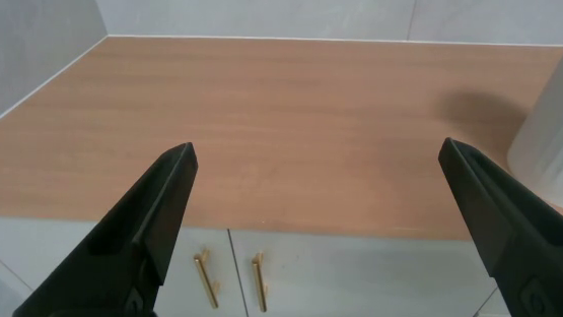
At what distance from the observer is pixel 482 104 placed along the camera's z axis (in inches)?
23.18

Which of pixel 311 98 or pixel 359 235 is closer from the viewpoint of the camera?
pixel 359 235

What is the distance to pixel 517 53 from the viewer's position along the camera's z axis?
761mm

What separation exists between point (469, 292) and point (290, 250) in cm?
28.6

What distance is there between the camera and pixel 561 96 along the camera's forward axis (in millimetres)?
354

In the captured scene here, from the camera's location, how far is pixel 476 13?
765 millimetres

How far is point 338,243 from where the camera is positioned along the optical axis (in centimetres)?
39.7

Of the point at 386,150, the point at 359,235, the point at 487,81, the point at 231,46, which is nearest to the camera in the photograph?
the point at 359,235

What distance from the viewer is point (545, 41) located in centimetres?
78.7

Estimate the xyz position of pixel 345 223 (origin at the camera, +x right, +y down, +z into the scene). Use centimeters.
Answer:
(7.7, 7.7, 38.9)

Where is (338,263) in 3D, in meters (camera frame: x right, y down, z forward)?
(0.077, 0.141, 0.436)

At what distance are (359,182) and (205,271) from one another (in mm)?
252

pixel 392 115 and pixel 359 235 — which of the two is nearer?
pixel 359 235

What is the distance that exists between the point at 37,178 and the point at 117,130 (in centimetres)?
13.2

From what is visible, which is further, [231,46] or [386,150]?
[231,46]

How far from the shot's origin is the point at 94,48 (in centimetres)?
83.3

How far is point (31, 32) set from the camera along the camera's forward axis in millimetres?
665

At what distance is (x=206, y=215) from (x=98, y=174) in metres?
0.183

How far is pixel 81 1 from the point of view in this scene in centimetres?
80.0

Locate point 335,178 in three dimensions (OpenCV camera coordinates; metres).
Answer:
(0.074, 0.027, 0.448)

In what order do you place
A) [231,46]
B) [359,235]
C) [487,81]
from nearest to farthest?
[359,235] → [487,81] → [231,46]

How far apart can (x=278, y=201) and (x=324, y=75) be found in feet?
1.199

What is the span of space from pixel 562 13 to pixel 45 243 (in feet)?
3.697
